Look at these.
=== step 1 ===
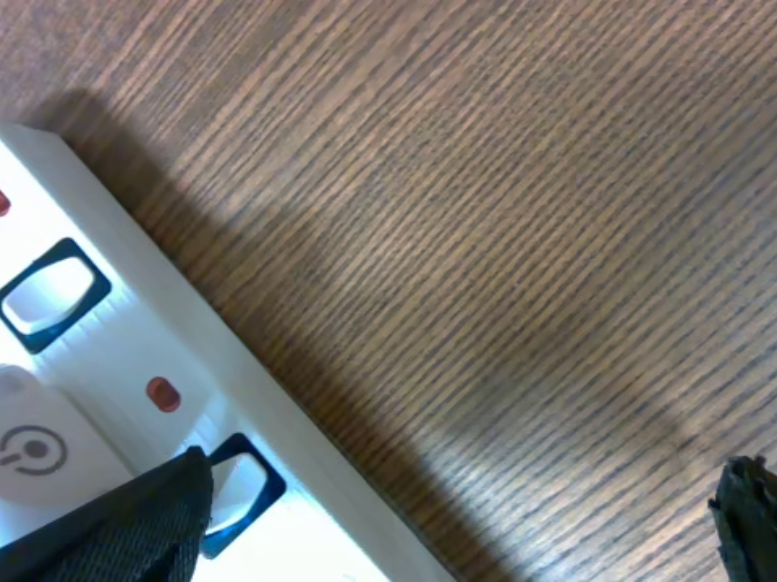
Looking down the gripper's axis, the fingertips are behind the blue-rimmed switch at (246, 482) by 7 mm.
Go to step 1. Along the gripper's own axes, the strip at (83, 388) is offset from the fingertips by 77 mm left, 9 mm up and 15 mm forward.
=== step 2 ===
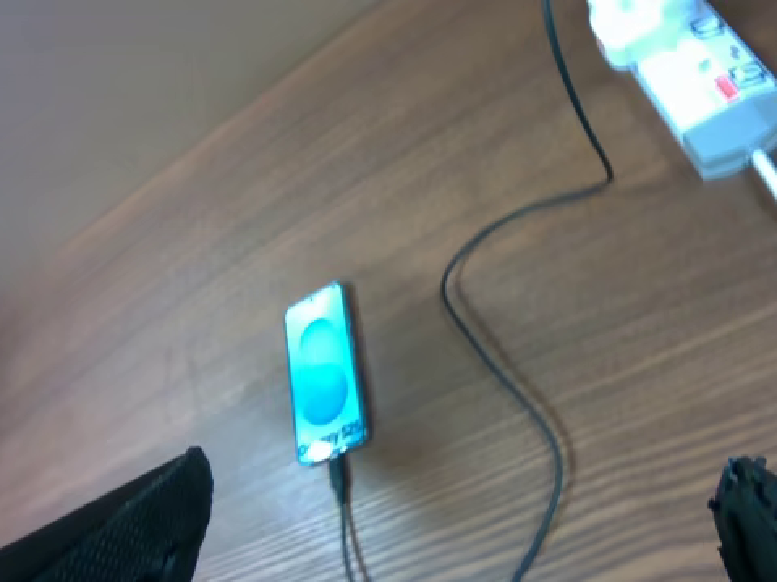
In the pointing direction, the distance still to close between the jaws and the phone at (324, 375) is 296 mm.
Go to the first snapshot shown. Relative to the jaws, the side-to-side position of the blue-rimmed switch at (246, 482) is 43 mm left.
